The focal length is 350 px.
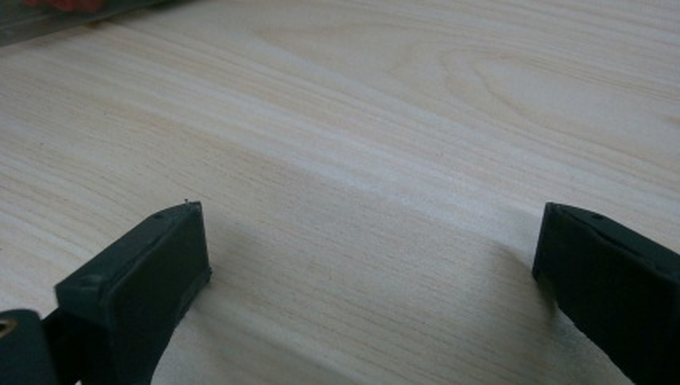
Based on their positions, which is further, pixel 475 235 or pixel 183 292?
pixel 475 235

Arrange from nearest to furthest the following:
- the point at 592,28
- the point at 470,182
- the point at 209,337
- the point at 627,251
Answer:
the point at 627,251 < the point at 209,337 < the point at 470,182 < the point at 592,28

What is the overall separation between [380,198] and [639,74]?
116mm

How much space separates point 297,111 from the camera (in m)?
0.125

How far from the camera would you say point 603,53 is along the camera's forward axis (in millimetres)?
138

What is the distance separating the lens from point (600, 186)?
0.363 ft

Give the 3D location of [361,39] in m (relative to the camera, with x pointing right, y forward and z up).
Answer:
(0.009, 0.142, 0.063)

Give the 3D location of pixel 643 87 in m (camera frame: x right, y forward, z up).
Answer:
(0.115, 0.130, 0.040)

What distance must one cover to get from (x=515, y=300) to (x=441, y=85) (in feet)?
0.259

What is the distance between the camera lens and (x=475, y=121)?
0.402 feet

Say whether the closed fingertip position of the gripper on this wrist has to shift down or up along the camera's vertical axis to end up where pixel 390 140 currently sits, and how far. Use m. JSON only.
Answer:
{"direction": "up", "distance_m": 0.026}

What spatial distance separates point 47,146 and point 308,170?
0.090 m

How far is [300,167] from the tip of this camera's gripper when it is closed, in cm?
2.7

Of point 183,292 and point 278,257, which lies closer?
point 183,292

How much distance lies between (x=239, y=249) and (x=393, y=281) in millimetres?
45

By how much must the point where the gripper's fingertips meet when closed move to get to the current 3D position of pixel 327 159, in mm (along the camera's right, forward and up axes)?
(-12, 3, 19)

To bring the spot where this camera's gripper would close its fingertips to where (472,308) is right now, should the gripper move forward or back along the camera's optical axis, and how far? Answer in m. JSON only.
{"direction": "back", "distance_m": 0.019}

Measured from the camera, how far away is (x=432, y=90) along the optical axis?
129 millimetres

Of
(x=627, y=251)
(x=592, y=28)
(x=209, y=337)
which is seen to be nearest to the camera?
(x=627, y=251)

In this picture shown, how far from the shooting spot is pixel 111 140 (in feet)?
0.389

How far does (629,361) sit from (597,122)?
8.9 centimetres

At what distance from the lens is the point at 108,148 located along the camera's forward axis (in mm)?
117

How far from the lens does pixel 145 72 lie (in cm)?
13.3

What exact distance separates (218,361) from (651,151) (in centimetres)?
15.1

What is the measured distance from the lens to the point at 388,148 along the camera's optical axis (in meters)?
0.117

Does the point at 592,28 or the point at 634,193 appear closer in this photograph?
the point at 634,193

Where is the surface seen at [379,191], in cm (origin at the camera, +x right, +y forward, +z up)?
(1.3, 11.0, 0.1)
